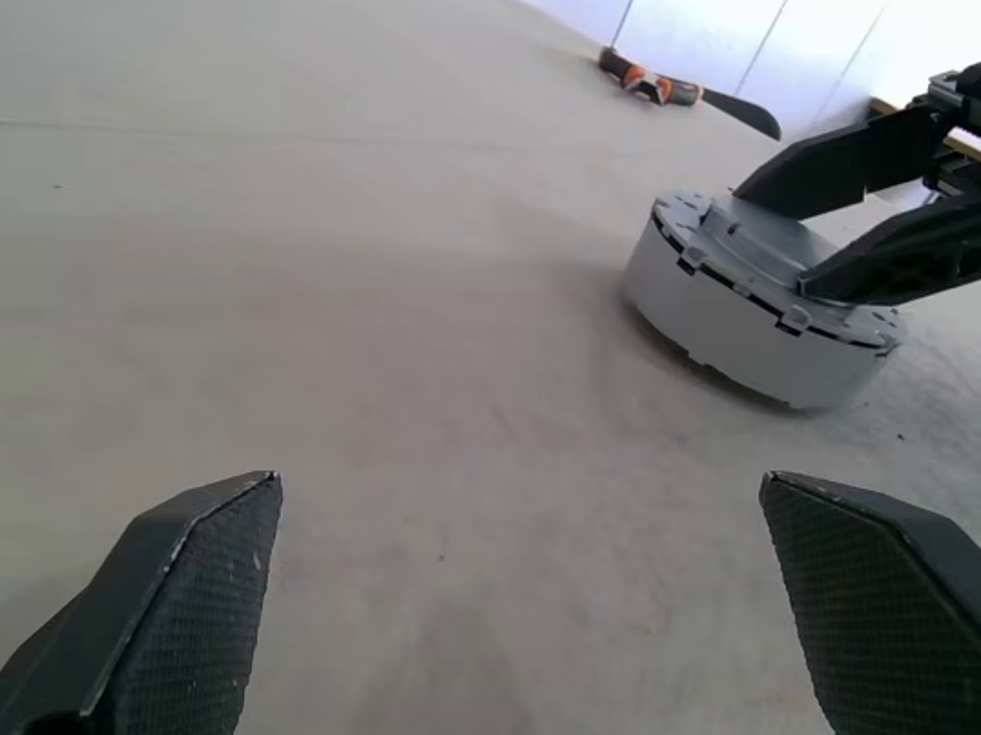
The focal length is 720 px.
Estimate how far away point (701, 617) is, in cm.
15.3
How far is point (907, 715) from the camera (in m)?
0.070
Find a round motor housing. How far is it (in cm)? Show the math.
Pixel: (713, 267)
Opposite edges: (640, 238), (884, 360)
Apparent size = sqrt((884 - 640)**2 + (360 - 238)**2) = 273 px
True size ~ 8.7 cm
Distance = focal length * true size / apparent size = 720 * 8.7 / 273 = 22.9 cm
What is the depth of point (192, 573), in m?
0.072
